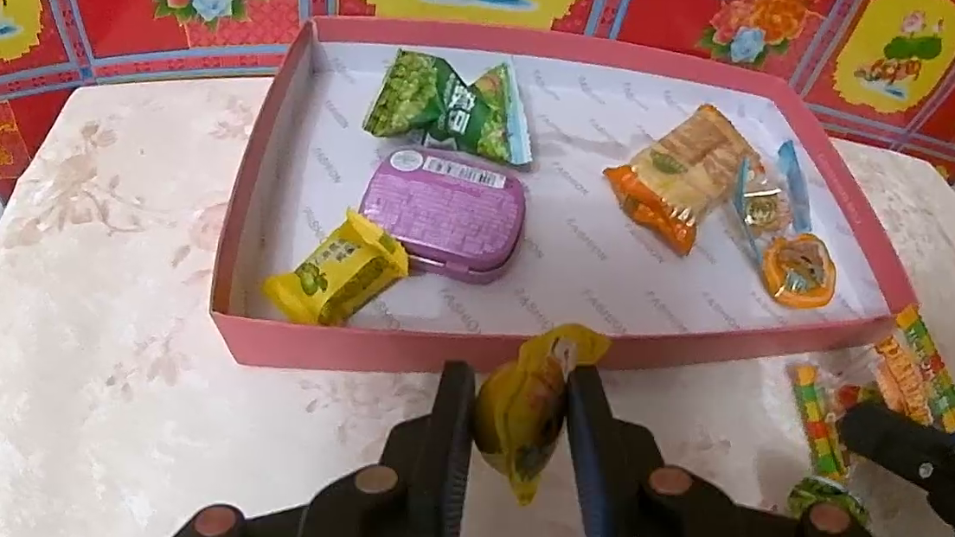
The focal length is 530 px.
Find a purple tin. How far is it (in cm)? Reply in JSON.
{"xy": [445, 214], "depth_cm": 18.7}
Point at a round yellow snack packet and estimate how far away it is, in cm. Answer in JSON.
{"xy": [527, 420], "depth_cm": 10.3}
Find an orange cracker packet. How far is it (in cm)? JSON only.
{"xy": [674, 169], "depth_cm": 22.1}
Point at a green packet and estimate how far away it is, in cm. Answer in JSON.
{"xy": [442, 109], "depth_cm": 21.4}
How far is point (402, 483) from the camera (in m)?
0.078
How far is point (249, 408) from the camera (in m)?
0.146
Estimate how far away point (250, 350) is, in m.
0.146
